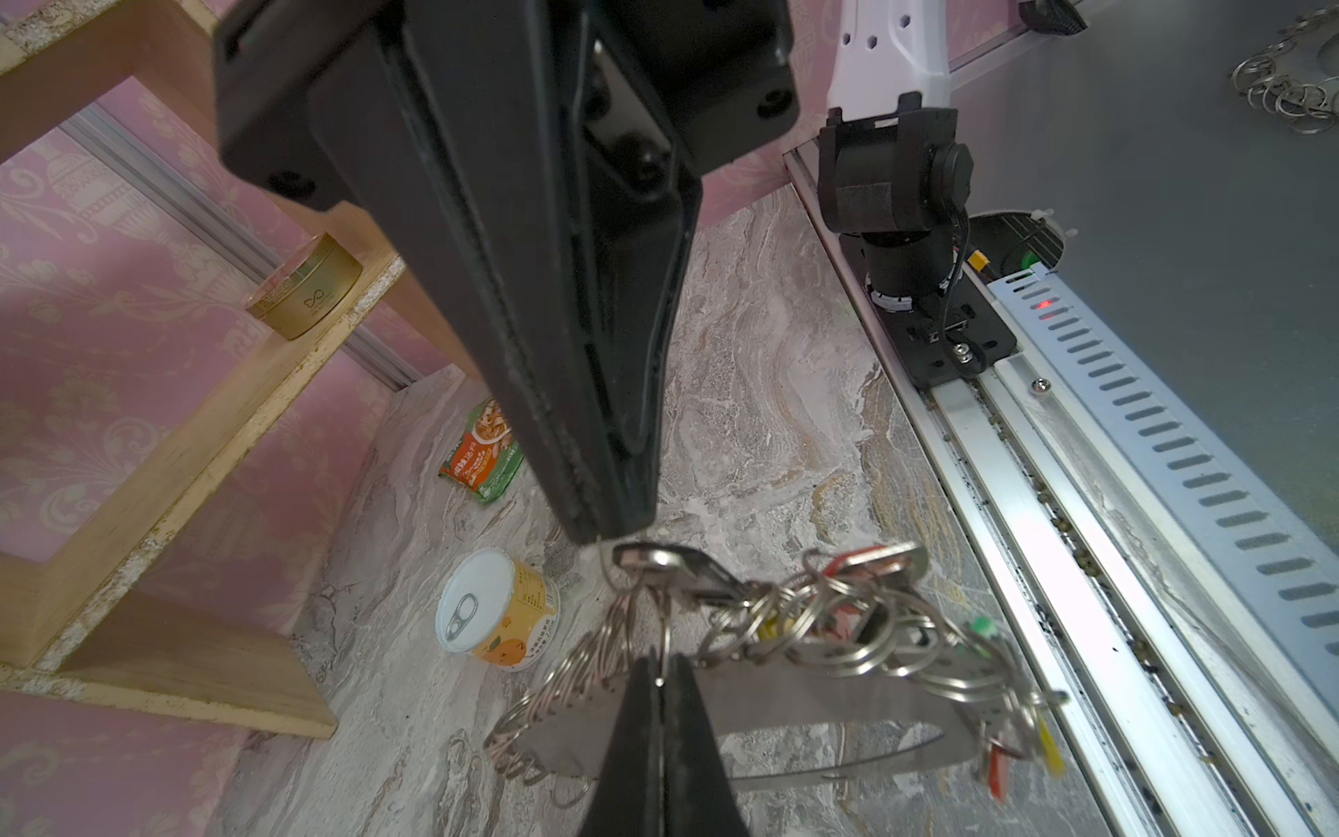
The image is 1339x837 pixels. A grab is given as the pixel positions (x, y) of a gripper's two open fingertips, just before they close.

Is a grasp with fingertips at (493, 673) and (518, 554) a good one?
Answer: Yes

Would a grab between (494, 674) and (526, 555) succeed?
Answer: Yes

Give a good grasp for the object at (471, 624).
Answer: [[471, 672], [528, 554]]

